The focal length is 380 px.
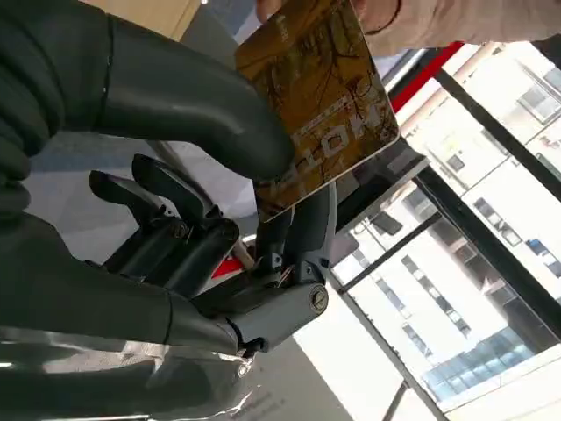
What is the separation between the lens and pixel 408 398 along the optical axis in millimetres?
3168

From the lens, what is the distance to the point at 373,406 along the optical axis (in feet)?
9.742

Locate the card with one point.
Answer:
(315, 97)

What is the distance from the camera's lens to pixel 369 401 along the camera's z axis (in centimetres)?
298.7

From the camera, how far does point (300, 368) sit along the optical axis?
3.051 meters

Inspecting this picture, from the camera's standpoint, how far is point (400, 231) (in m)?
3.345

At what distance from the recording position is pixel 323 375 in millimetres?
2950
